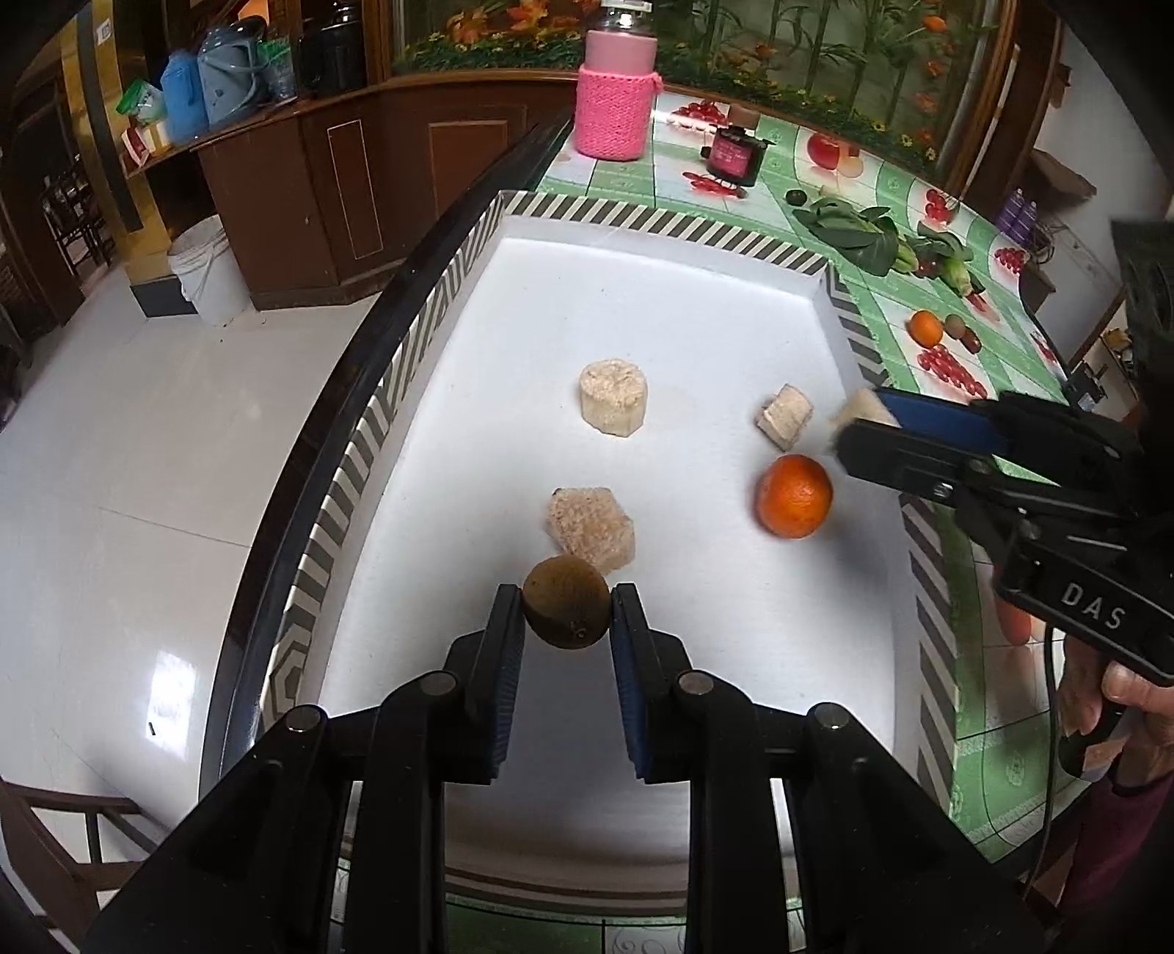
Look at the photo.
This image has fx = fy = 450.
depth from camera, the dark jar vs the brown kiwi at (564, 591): farther
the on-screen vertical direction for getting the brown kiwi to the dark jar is up
